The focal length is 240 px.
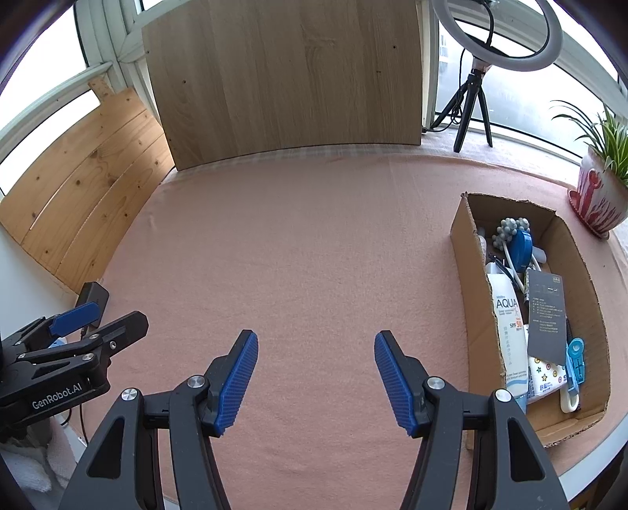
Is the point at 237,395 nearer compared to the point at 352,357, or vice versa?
the point at 237,395

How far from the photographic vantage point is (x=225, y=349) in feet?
0.744

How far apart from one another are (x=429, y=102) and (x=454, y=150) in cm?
13.9

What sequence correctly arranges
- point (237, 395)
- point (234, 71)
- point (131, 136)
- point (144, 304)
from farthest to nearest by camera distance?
1. point (131, 136)
2. point (234, 71)
3. point (144, 304)
4. point (237, 395)

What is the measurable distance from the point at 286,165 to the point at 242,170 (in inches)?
3.48

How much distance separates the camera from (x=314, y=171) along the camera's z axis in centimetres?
38.0

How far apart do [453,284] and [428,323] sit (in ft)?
0.188

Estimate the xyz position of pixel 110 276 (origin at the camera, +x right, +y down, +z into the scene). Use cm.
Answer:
(-36.3, 0.7, 31.6)

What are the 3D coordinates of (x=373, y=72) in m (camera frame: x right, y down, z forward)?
(0.104, -0.360, 0.316)

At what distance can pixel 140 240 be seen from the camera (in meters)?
0.352

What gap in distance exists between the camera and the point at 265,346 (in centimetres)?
22.5

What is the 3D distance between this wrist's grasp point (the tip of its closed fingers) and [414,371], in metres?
0.061

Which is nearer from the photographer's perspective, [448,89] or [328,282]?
[328,282]

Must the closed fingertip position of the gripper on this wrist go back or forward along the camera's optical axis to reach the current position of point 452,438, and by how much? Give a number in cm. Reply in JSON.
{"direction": "back", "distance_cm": 8.3}

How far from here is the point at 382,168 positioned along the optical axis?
36.4cm

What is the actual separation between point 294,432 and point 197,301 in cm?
18.3

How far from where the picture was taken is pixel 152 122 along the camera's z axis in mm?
422

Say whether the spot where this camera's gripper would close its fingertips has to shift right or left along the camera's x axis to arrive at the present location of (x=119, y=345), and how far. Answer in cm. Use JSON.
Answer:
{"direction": "left", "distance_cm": 12.0}

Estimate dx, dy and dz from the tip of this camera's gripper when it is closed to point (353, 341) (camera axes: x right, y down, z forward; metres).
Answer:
(0.035, 0.027, 0.088)

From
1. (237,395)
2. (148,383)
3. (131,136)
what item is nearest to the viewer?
(237,395)

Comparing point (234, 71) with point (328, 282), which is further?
point (234, 71)

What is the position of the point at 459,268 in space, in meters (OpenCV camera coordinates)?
(0.160, -0.005, 0.236)

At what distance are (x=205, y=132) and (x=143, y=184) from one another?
0.599ft

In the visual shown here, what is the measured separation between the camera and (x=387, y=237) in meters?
0.281

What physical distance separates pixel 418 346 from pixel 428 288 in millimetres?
66

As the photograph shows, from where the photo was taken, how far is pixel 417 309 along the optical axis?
225 mm

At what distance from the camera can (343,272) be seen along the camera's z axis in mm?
261
